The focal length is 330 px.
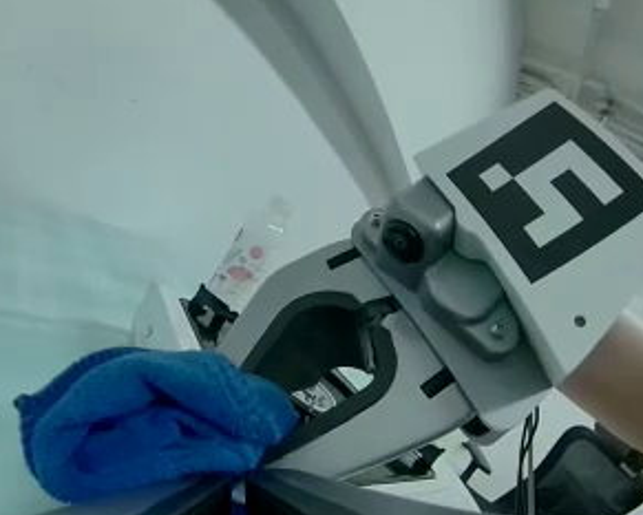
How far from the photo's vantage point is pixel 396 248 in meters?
0.13

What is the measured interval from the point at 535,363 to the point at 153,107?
781mm

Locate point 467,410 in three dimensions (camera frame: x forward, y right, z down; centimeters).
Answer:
(11.0, 5.3, 5.1)

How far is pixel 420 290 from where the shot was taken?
130mm

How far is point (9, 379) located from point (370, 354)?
24.4cm

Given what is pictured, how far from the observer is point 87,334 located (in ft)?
0.89

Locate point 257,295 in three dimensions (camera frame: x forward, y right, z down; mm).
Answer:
(150, -29, 17)

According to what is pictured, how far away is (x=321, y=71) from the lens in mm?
1017

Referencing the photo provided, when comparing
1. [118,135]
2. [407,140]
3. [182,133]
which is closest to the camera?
[118,135]

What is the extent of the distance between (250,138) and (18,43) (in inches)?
24.14

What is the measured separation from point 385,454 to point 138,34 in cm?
77.5

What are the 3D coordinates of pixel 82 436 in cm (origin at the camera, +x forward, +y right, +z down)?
(6.0, -5.6, 4.3)

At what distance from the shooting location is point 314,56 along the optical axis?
0.96 metres

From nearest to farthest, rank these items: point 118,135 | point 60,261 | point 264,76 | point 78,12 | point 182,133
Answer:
point 60,261, point 78,12, point 118,135, point 182,133, point 264,76

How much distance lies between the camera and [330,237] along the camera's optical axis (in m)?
1.57

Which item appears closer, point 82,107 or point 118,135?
point 82,107

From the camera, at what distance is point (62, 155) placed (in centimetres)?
52.9

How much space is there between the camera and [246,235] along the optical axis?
1.635 ft

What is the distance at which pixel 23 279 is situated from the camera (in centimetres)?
27.2

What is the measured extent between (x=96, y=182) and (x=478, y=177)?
73.6cm

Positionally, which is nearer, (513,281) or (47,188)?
(513,281)

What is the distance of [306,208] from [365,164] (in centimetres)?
39.8

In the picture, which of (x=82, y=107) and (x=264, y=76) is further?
(x=264, y=76)
